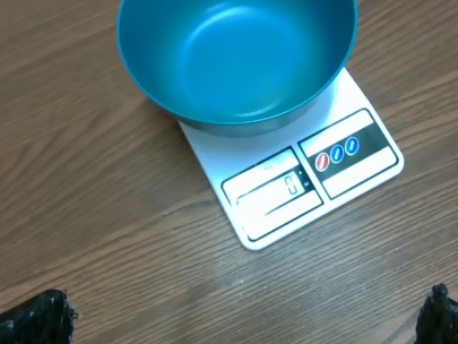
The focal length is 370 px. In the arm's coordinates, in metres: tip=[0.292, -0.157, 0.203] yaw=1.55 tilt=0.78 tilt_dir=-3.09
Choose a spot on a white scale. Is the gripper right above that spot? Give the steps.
White scale: pixel (308, 177)
Spot straight below the gripper: (265, 306)
Gap right in the image ≈ 0.035 m
Gap up in the image ≈ 0.102 m
Image right, in the arm's axes = (cos(yaw), sin(yaw)) = (cos(1.55), sin(1.55)) = (0.021, 1.000)
Image up, in the arm's axes = (-sin(yaw), cos(yaw)) = (-1.000, 0.021)
Move = gap right * image right + gap up * image up = 0.035 * (0.021, 1.000) + 0.102 * (-1.000, 0.021) = (-0.101, 0.037) m
Target = tip + move = (0.292, -0.157) + (-0.101, 0.037) = (0.191, -0.120) m
Length of the move = sqrt((-0.101)^2 + 0.037^2) = 0.108 m
Lined up (within 0.02 m)? 0.108 >= 0.02, so no
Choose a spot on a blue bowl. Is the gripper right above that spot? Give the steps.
Blue bowl: pixel (236, 48)
Spot straight below the gripper: (265, 306)
Gap right in the image ≈ -0.023 m
Gap up in the image ≈ 0.211 m
Image right, in the arm's axes = (cos(yaw), sin(yaw)) = (cos(1.55), sin(1.55)) = (0.021, 1.000)
Image up, in the arm's axes = (-sin(yaw), cos(yaw)) = (-1.000, 0.021)
Move = gap right * image right + gap up * image up = -0.023 * (0.021, 1.000) + 0.211 * (-1.000, 0.021) = (-0.211, -0.019) m
Target = tip + move = (0.292, -0.157) + (-0.211, -0.019) = (0.081, -0.176) m
Length of the move = sqrt((-0.211)^2 + (-0.019)^2) = 0.212 m
Lined up (within 0.02 m)? 0.212 >= 0.02, so no
